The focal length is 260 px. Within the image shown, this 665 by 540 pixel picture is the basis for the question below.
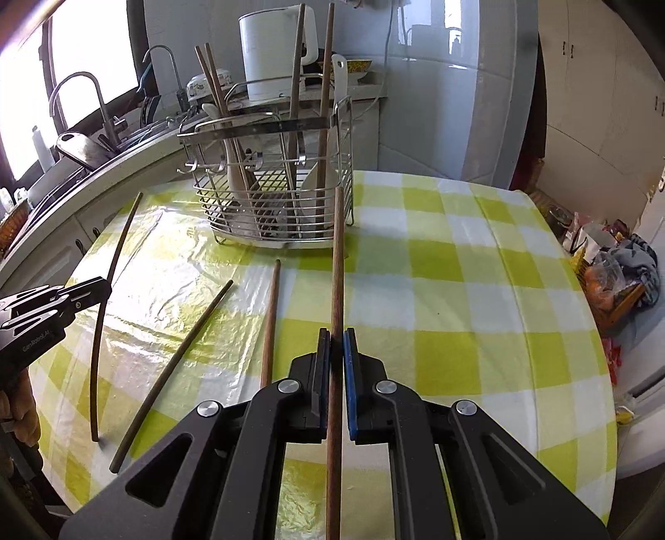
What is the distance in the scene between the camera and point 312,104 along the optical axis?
204mm

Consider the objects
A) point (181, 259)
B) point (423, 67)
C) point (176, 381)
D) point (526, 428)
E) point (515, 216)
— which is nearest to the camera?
point (526, 428)

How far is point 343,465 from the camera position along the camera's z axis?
0.141 meters

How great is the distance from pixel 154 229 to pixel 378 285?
35.0cm

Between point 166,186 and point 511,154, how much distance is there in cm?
88.9

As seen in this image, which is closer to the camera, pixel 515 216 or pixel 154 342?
pixel 154 342

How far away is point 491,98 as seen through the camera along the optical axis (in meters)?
0.416

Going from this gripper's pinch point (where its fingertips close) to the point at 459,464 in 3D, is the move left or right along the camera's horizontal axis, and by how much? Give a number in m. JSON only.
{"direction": "right", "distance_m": 0.034}

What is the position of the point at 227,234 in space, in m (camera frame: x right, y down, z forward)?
(-0.116, -0.044, 0.260)

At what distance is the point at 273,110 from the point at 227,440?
0.267m

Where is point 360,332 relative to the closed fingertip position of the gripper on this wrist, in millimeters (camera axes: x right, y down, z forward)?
(21, 12, 80)

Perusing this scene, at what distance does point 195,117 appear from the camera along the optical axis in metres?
0.476

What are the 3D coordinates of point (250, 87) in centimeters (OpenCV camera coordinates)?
(-20.9, -47.0, 49.4)

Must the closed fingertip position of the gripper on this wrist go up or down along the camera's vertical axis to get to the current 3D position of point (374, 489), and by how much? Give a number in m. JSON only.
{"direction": "down", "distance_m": 0.110}

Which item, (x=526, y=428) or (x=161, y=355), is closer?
(x=526, y=428)

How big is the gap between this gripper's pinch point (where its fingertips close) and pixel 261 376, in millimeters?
93

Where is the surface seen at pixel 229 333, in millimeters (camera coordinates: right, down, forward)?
(-94, 53, 213)

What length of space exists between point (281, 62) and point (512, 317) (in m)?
0.659

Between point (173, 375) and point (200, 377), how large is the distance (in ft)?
0.100

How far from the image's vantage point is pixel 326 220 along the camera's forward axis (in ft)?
0.791

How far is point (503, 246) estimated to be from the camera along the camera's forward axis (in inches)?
10.53

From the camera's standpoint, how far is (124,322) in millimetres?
221

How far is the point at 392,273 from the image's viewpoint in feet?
0.816

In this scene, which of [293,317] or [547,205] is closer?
[293,317]

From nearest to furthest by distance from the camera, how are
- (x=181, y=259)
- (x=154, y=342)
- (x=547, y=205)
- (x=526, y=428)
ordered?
1. (x=526, y=428)
2. (x=154, y=342)
3. (x=181, y=259)
4. (x=547, y=205)

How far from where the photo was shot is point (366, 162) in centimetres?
78.2

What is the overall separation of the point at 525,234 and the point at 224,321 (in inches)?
15.25
